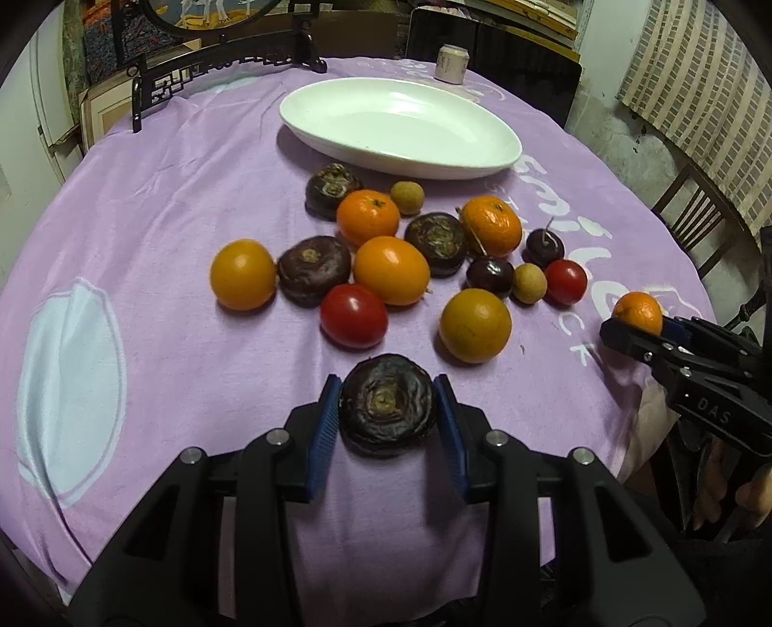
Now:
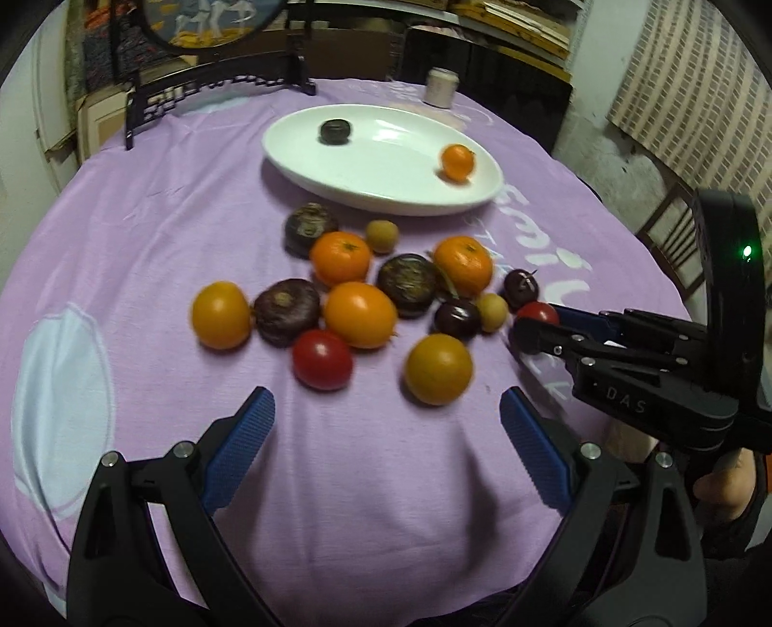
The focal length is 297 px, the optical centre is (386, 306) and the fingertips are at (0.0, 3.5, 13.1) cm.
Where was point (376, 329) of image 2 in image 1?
[410, 283]
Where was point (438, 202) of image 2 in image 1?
[463, 162]
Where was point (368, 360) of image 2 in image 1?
[400, 319]
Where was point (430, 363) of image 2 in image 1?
[468, 316]
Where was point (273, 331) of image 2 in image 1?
[300, 288]
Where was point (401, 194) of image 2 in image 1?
[424, 159]
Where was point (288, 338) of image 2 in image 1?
[316, 296]
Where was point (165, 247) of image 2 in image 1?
[180, 214]
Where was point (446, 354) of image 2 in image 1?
[484, 308]
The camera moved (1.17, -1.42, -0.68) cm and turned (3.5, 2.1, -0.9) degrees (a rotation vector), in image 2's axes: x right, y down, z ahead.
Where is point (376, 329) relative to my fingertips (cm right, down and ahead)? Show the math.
Same point in image 1: (410, 283)
Lens distortion: small
Without the rotation = (410, 283) rotated by (-3.5, -2.1, 0.9) degrees = (399, 302)
Disparity in y = 302 - 329 = -27 px
Pixels from centre = 302 - 306 = -4 px
Depth = (focal length * move down - pixels from centre * move ahead) / disparity = (297 * (-1.42) - (-4) * (-0.68)) / (-27) = (-421.74 - 2.72) / (-27) = -424.46 / (-27) = 15.7 cm
Right of the camera = (x - centre x) * depth / focal length = (376 - 386) * 15.7 / 297 = -0.5 cm
Down from the camera = (y - centre y) * depth / focal length = (329 - 306) * 15.7 / 297 = 1.2 cm
Offset = (right, down, depth) - fingertips = (-0.5, 1.2, 15.7) - (0.0, 3.5, 13.1) = (-0.5, -2.3, 2.6) cm
Between the fingers? no
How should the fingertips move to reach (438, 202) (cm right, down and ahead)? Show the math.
Same point in image 1: (463, 162)
Lens distortion: too large to triangulate
Depth: about 21.1 cm
Right of the camera: about 4.0 cm
Down from the camera: about -7.8 cm
Offset = (right, down, depth) - fingertips = (4.0, -7.8, 21.1) - (0.0, 3.5, 13.1) = (4.0, -11.3, 8.0) cm
Between the fingers? no
